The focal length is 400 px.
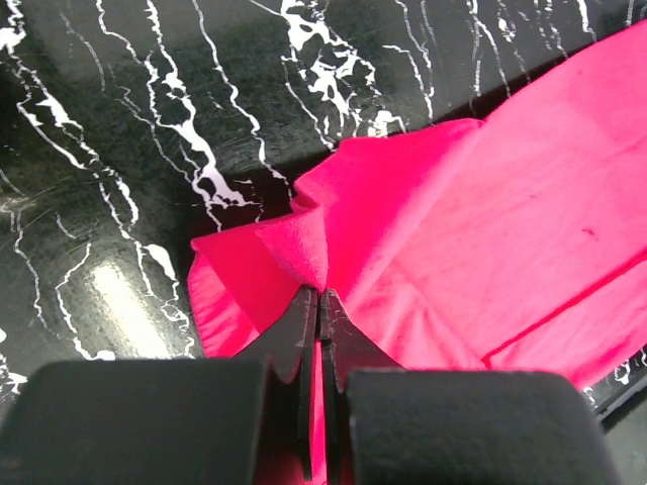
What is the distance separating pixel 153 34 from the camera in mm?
228

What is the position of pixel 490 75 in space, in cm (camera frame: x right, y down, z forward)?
(13.5, -14.0, 31.9)

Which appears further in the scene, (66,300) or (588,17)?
(588,17)

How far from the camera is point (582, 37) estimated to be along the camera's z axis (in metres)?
0.350

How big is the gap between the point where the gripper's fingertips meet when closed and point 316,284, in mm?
7

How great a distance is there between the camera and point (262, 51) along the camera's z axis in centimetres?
25.1

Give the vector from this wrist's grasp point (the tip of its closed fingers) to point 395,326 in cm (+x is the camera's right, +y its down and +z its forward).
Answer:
(5.6, 4.3, 15.4)

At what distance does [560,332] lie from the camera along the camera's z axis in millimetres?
389

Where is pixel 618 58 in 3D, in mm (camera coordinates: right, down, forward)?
(277, -178, 369)

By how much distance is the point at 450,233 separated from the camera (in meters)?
0.325

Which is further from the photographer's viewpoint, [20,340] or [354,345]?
[20,340]

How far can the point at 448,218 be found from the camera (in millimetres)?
322

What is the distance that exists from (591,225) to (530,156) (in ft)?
0.369

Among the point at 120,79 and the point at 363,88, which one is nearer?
the point at 120,79

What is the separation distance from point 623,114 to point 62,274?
0.495m

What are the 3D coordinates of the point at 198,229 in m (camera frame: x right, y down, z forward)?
(-0.082, -0.011, 0.254)

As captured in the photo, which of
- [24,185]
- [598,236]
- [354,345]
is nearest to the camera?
[354,345]

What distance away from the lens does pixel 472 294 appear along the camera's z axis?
0.344 m

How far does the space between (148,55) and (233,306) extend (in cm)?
16.0

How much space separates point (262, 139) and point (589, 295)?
36.2cm

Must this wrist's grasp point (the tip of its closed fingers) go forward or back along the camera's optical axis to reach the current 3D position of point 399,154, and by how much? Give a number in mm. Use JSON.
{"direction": "forward", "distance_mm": 97}

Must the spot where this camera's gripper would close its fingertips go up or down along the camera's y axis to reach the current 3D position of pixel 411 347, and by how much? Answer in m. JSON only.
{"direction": "down", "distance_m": 0.061}

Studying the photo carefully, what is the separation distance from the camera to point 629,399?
1.540 feet

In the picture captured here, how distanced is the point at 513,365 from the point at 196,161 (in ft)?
1.082

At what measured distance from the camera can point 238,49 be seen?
246 mm

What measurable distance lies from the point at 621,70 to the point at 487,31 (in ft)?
0.542

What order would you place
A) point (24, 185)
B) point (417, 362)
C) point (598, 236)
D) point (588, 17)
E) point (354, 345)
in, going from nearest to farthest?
point (354, 345)
point (24, 185)
point (417, 362)
point (588, 17)
point (598, 236)
